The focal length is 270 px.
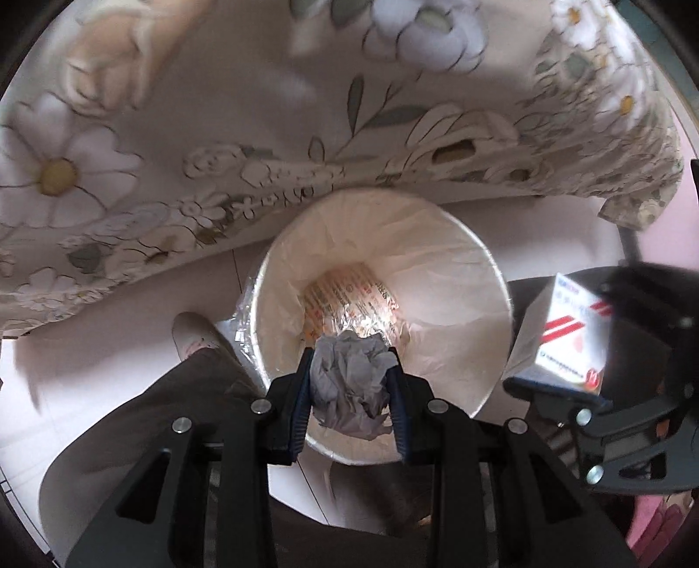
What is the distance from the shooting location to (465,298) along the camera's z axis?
1.001ft

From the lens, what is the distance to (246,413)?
0.073 metres

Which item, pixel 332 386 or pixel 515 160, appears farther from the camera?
pixel 515 160

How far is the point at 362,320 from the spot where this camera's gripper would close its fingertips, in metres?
0.366

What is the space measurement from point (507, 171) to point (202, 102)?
27.3cm

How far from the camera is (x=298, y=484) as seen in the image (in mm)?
467

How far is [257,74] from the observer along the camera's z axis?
6.2cm

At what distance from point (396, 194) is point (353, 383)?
18.5cm

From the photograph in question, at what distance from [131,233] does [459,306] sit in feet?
1.117

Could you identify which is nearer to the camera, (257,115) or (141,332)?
(257,115)

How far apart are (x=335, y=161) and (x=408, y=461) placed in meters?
0.142

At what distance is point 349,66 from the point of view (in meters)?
0.071

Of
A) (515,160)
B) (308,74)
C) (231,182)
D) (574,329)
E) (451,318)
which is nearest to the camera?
(308,74)

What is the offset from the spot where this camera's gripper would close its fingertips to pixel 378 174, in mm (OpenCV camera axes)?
(18, -115, 42)

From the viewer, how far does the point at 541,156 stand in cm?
16.7

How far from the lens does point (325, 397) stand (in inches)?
3.57

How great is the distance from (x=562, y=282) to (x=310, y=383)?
0.131 meters

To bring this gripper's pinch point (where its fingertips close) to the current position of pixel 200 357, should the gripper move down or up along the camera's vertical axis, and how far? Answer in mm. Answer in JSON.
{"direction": "down", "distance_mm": 61}

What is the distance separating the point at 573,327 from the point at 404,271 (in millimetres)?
311

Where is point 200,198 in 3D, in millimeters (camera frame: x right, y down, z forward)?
(-93, -56, 138)

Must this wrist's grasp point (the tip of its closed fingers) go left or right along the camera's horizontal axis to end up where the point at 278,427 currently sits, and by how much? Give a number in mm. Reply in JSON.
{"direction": "left", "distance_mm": 23}

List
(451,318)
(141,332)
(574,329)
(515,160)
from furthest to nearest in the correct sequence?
1. (141,332)
2. (451,318)
3. (515,160)
4. (574,329)

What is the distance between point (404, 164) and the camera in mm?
156

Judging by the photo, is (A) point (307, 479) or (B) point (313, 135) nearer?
(B) point (313, 135)

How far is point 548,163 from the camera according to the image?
0.615 ft

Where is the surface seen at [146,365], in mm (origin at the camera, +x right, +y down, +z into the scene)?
(-430, 155, 418)

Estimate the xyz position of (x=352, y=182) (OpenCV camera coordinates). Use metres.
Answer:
(0.000, -0.081, 0.189)
